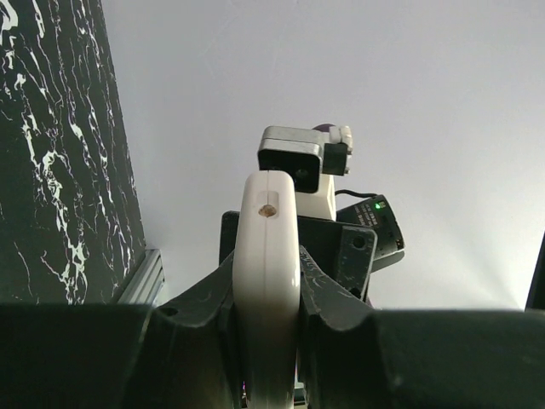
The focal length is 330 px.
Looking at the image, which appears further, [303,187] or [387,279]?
[387,279]

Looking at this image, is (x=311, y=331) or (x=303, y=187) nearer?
(x=311, y=331)

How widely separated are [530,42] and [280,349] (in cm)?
86.9

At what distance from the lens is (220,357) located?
0.066 m

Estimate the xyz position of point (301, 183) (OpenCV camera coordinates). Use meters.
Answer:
(0.019, -0.017, 0.230)

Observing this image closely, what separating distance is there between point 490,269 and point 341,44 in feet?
2.183

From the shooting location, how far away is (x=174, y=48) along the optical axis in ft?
2.023

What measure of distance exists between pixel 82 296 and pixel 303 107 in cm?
50.8

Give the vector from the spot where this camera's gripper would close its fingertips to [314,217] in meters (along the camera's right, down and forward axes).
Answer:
(0.031, -0.012, 0.088)

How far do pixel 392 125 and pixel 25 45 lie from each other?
2.052 feet

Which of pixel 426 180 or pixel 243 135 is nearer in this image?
pixel 243 135

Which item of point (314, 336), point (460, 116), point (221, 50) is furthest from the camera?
point (460, 116)

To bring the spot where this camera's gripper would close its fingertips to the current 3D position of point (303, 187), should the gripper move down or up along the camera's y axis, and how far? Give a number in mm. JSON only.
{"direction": "up", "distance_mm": 34}

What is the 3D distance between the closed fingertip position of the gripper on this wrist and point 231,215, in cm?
7.8

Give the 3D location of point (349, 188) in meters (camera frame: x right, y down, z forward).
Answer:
(0.168, -0.042, 0.739)

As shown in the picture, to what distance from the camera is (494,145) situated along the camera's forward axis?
73.4cm

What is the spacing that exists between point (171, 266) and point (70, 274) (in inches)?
15.52

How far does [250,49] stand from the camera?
0.632 meters

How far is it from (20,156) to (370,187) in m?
0.628

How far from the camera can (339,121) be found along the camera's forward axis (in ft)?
2.260

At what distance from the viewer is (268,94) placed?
66.0 centimetres

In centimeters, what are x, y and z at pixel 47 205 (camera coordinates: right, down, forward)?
(-23.2, -0.2, 33.7)

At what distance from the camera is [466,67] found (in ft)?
2.218

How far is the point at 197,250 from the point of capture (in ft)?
2.462

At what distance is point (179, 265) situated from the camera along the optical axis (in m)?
0.759

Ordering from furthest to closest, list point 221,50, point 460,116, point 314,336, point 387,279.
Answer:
point 387,279
point 460,116
point 221,50
point 314,336

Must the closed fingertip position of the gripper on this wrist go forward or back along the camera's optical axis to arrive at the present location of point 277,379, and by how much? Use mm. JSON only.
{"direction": "back", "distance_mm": 59}
